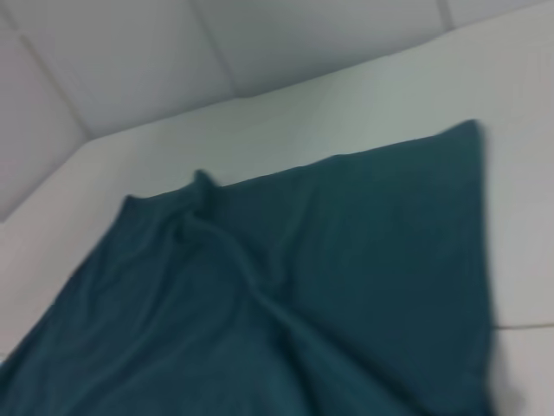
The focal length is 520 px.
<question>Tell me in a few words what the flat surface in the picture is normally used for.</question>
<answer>Putting things on</answer>
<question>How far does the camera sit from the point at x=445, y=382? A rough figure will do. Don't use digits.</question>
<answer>three hundred thirty-seven millimetres</answer>
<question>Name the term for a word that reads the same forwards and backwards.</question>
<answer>Palindrome</answer>
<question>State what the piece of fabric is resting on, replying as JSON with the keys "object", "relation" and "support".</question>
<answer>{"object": "dark teal fabric", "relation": "on", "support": "white flat surface"}</answer>
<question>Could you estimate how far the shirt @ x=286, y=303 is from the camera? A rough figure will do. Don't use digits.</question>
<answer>four hundred fifty-nine millimetres</answer>
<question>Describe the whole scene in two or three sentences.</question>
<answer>A dark teal piece of fabric, possibly a garment, lies with folds and wrinkles on a pale, flat surface. Behind it is a plain light grey backdrop with faint vertical seams. The image is slightly blurry and tilted.</answer>
